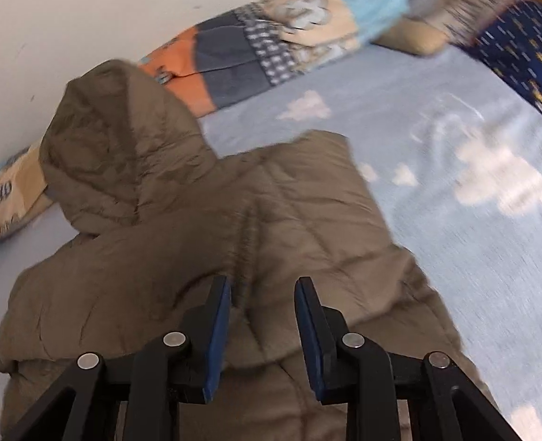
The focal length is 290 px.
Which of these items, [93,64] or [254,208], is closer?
[254,208]

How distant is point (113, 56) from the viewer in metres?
0.799

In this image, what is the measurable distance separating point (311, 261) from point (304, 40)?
0.451 metres

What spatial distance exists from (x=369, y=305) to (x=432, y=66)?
0.481 metres

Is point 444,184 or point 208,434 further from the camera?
point 444,184

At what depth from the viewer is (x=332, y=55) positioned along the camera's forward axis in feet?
1.679

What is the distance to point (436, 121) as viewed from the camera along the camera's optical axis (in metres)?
0.318

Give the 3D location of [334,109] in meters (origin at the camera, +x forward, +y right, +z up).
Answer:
(0.431, 0.105, 0.178)

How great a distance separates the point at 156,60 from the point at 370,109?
18.23 inches

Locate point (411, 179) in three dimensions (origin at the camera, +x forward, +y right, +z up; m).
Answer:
(0.282, 0.153, 0.043)

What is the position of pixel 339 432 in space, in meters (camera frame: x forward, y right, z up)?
(0.132, 0.041, -0.125)

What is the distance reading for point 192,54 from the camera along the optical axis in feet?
1.644

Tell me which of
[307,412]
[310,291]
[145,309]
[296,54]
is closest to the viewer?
[310,291]

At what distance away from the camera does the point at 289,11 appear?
0.453 m

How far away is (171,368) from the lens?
6.8cm

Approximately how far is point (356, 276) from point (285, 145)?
0.516ft

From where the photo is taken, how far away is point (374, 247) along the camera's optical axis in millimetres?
205

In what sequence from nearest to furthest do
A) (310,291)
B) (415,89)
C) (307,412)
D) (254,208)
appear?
(310,291), (307,412), (254,208), (415,89)

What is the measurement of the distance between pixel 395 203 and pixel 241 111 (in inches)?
14.61

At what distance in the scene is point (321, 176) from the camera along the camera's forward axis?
247 mm

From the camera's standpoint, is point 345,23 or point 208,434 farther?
point 345,23

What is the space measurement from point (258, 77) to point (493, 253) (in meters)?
0.506

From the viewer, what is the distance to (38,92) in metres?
0.775
